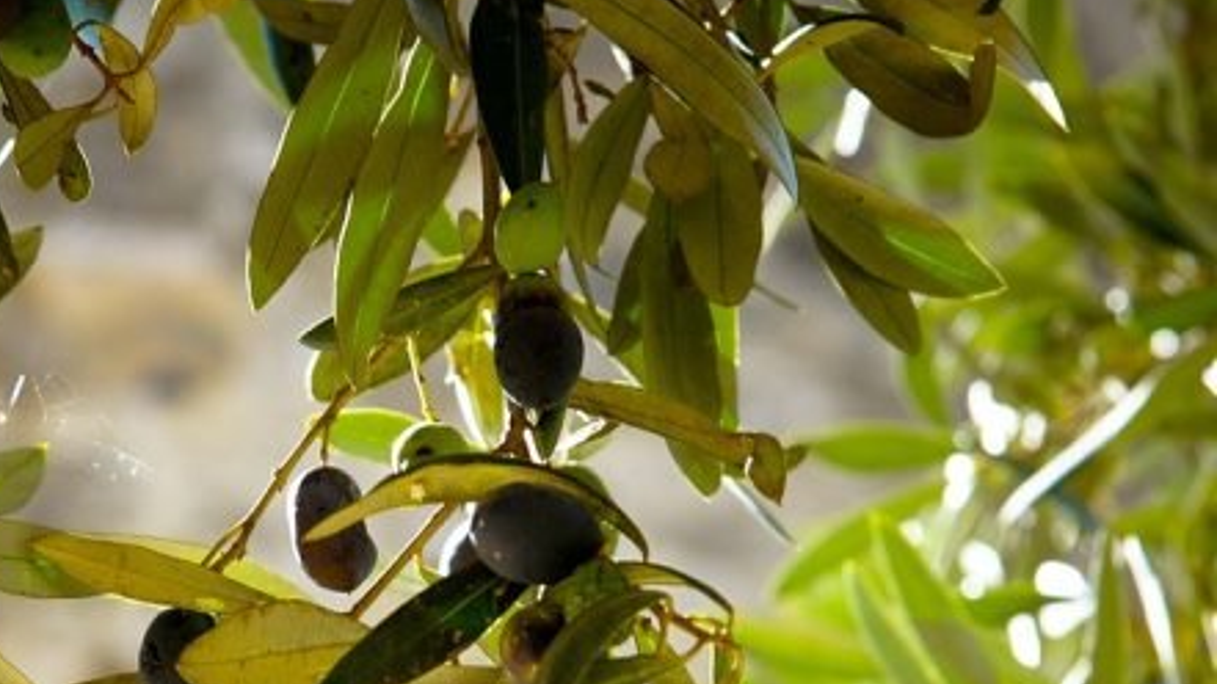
Are the camera and the dark purple olive at pixel (x=536, y=346) separated by more than 100 centimetres? no
How far is point (x=481, y=586) away from the dark purple olive at pixel (x=536, y=346) in centimetres? Just the number. 3.8
camera to point (x=823, y=186) distance pls
Give it in centimetres. Just the number. 54.5
How far away does point (x=373, y=188) sit from the point where this was shot in centimetres? Just the number. 52.9
Measure the straight-line distance from point (x=823, y=186) to point (x=373, y=188). Give it in centimetres. Just the number. 7.2
Compute the depth of point (x=677, y=202) in camera coordinates. Give it in centimetres. Just the number. 55.1
What is the distance between the camera and point (x=481, y=586) in centimetres? Just the number. 48.7
